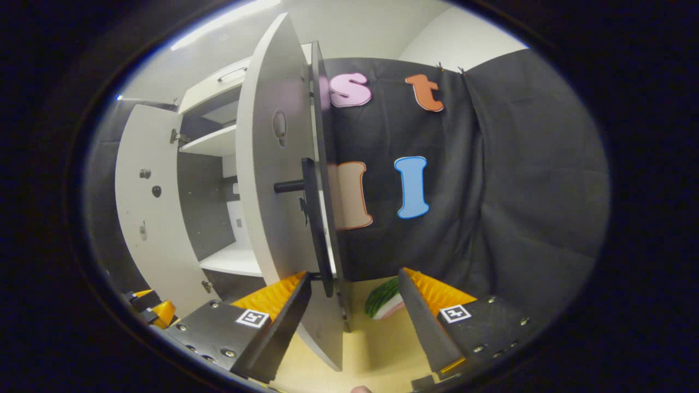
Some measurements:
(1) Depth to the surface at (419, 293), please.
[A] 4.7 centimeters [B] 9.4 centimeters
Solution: B
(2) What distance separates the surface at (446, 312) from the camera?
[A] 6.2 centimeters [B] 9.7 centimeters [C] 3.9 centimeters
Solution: A
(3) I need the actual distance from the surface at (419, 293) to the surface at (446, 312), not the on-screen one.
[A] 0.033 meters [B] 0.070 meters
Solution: A
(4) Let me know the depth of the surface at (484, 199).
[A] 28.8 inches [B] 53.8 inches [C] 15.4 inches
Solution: A
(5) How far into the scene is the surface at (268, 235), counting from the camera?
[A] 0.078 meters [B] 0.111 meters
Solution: B
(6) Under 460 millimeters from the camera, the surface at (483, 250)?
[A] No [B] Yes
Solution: A
